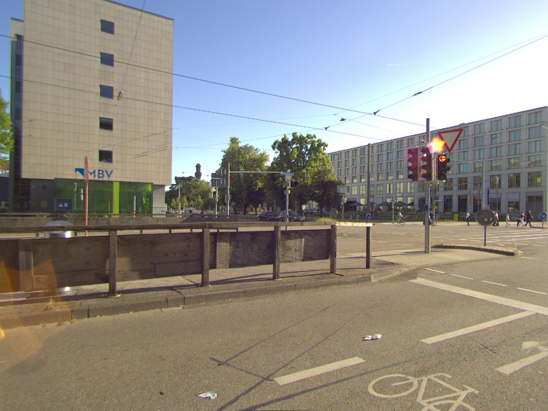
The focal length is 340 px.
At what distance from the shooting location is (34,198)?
32963mm

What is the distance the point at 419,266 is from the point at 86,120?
119ft

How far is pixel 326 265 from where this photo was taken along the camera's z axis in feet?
25.2

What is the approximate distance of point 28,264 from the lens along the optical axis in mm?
4542

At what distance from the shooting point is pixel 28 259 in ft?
15.0

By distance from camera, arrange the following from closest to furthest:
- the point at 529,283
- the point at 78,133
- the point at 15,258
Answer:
the point at 15,258 → the point at 529,283 → the point at 78,133

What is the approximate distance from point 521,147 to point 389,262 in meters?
83.0

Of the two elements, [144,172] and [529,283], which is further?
[144,172]

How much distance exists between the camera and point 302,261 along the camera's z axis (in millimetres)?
8570

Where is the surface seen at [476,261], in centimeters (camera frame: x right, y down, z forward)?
(573, 152, 952)

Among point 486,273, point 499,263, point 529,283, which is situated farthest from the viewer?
point 499,263

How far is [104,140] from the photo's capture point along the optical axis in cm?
3579

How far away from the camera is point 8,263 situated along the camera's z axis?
4.47 m

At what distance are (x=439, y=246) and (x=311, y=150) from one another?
55857mm

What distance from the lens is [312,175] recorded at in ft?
191

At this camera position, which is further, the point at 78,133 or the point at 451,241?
the point at 78,133

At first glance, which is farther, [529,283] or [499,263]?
[499,263]

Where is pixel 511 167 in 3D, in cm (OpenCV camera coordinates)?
(5264, -805, 7472)

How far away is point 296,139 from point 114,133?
35985 mm

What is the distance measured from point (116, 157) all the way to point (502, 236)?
115 ft

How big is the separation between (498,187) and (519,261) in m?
80.7

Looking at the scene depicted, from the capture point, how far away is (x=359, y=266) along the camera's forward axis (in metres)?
7.97

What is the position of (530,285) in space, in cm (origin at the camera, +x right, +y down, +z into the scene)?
(520, 156, 682)
